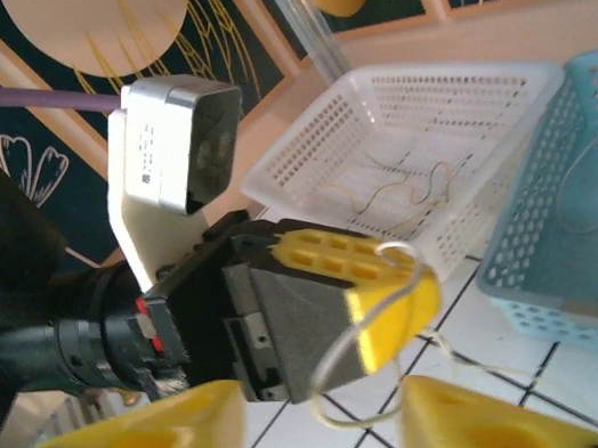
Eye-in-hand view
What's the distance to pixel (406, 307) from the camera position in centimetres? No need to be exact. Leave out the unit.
16
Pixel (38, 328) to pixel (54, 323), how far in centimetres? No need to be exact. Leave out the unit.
1
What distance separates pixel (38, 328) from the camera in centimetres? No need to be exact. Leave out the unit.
19
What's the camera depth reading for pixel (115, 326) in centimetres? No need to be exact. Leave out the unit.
18
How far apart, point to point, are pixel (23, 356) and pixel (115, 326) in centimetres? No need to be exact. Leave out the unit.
5
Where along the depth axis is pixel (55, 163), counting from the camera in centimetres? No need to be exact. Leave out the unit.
65
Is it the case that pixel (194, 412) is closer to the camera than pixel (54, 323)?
yep
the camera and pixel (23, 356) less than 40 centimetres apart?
yep
